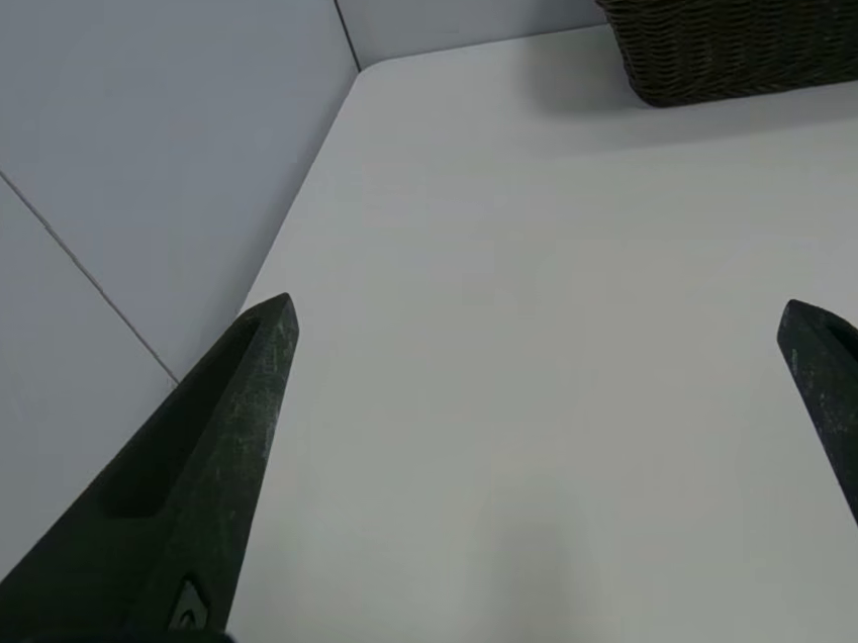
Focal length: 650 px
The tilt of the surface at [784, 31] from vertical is 21°.
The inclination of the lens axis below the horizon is 42°.
